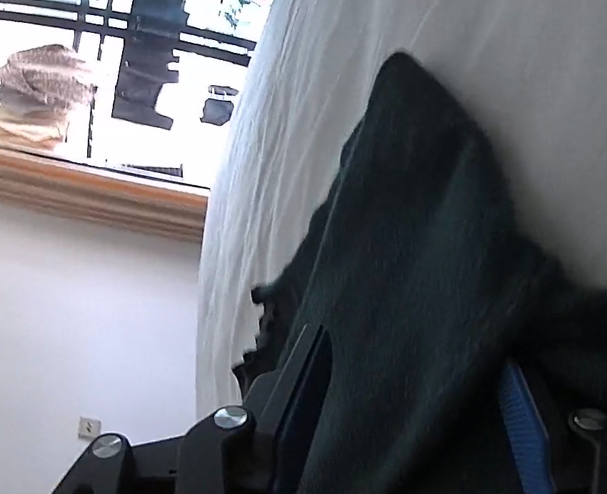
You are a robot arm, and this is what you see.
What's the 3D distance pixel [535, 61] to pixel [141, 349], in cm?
210.5 cm
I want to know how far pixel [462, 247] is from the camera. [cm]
12.6 cm
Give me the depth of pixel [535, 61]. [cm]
11.8 cm
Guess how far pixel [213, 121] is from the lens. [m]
3.857 m
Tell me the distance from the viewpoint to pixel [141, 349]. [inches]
77.2 in
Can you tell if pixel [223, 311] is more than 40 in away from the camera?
no
